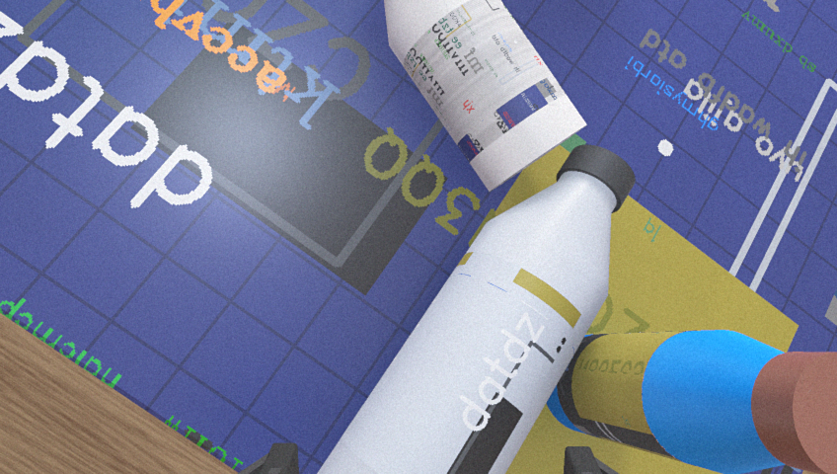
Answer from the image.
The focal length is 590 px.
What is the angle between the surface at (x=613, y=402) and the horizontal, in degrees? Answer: approx. 90°
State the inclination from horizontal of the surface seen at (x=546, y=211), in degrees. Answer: approx. 45°
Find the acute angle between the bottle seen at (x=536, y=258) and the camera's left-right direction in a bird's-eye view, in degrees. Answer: approx. 55°
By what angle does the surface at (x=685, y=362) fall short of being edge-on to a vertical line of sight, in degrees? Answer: approx. 18°
